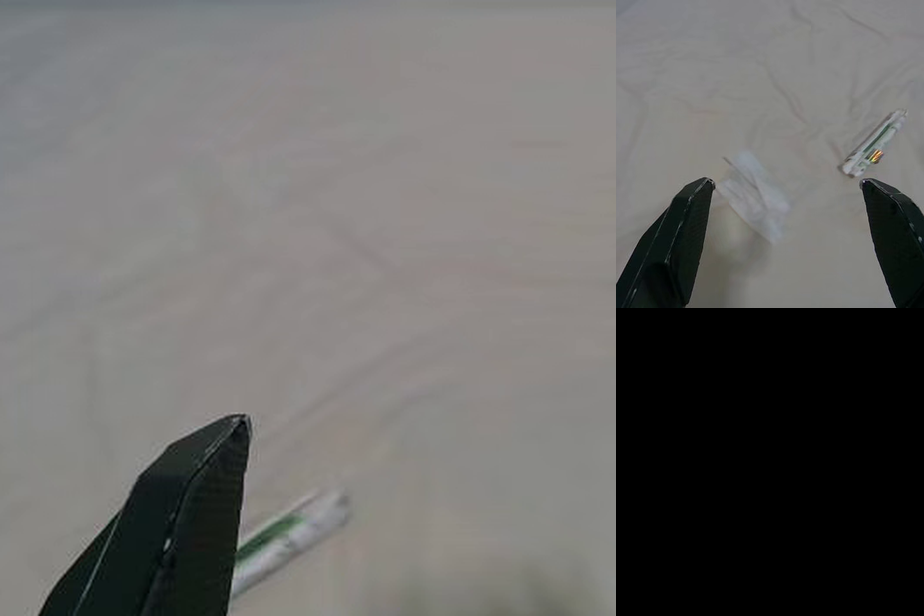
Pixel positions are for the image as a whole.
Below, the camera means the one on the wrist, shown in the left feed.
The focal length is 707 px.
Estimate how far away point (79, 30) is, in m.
0.920
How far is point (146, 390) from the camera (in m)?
0.517
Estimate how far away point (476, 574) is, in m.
0.393
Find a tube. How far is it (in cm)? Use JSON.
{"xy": [286, 539], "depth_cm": 41.8}
